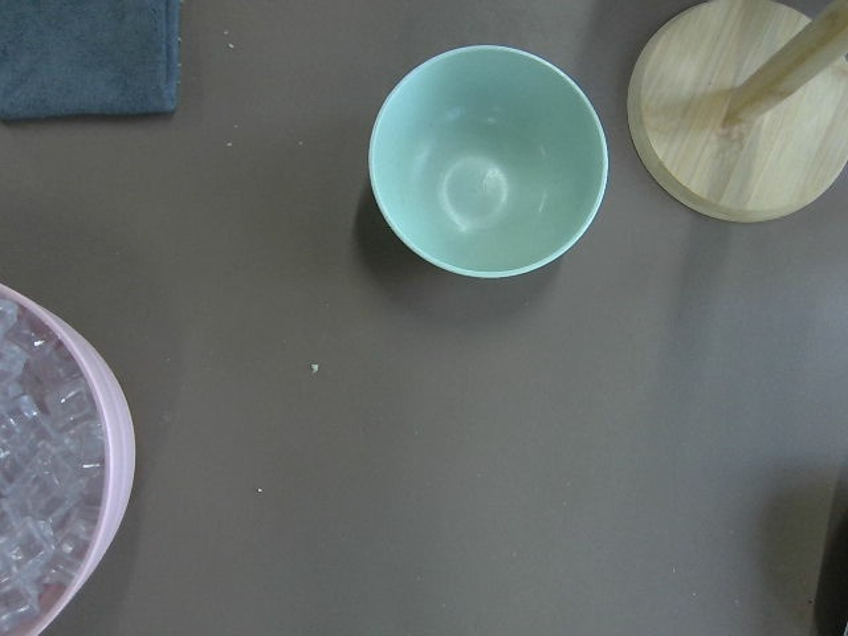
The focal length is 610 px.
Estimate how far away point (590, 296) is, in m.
0.396
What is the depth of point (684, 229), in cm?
40.1
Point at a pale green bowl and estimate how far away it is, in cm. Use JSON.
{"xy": [489, 159], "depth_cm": 39.0}
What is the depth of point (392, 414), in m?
0.387
